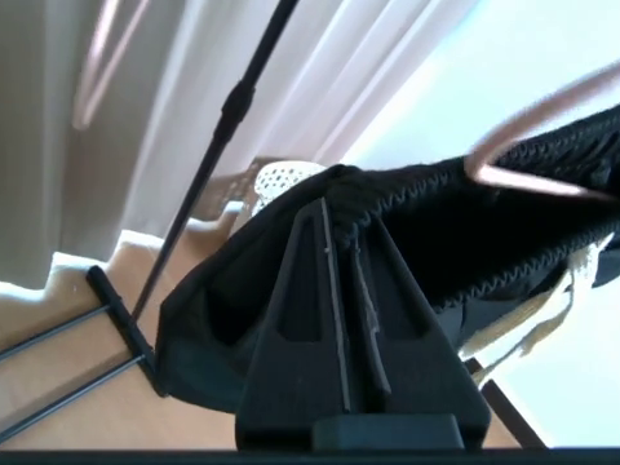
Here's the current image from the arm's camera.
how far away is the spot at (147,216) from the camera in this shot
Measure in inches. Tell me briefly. Looks like 44.7 in.
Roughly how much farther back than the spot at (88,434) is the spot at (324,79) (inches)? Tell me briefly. Roughly 7.6 in.
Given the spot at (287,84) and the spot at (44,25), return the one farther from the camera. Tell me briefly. The spot at (287,84), it's more distant.
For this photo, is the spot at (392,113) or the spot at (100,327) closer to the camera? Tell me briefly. The spot at (100,327), I think.
